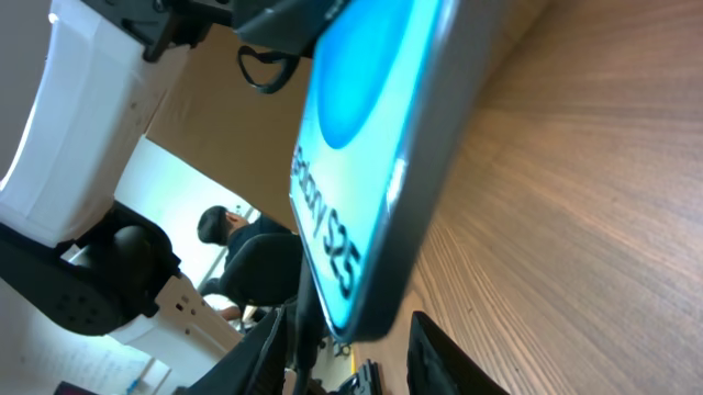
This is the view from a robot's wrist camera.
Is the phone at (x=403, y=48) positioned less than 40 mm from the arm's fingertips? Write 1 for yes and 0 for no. 0
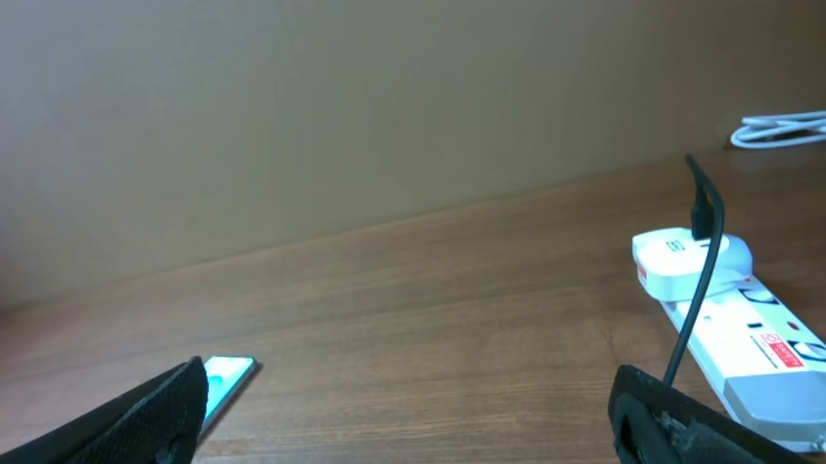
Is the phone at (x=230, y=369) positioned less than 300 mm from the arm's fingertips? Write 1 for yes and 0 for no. 0
